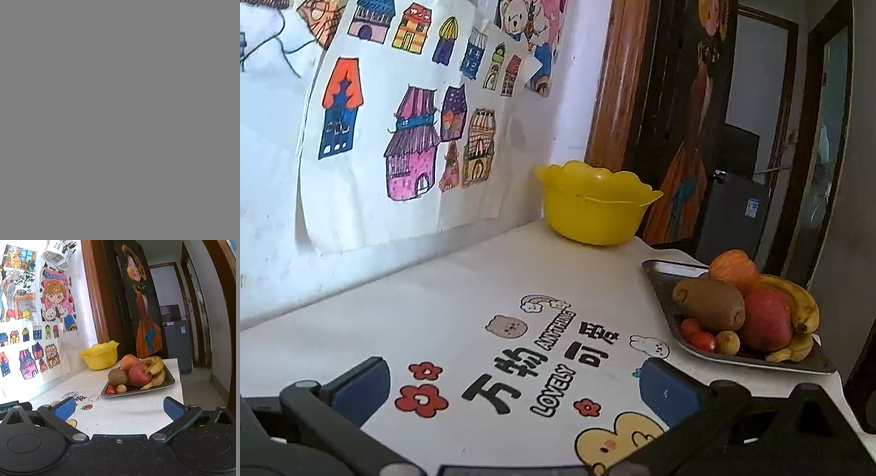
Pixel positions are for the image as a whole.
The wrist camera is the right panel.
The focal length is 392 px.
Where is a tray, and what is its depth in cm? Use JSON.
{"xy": [662, 309], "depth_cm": 40.5}
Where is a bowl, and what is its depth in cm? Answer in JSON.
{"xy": [591, 209], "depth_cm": 58.2}
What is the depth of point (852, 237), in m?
1.101
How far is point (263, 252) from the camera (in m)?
0.237
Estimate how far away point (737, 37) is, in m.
1.992
